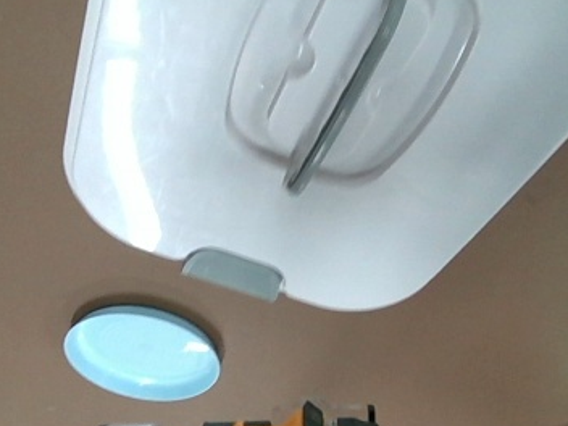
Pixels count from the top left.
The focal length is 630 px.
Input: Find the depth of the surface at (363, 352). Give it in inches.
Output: ~27.7 in
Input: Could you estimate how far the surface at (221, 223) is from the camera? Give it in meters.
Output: ~0.365 m
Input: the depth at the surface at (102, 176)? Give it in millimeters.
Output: ~348 mm
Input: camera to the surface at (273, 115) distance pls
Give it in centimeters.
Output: ~31.5 cm
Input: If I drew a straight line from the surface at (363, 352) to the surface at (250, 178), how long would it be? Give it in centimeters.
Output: ~41.9 cm
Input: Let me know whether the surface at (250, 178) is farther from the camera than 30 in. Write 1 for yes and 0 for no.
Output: 0
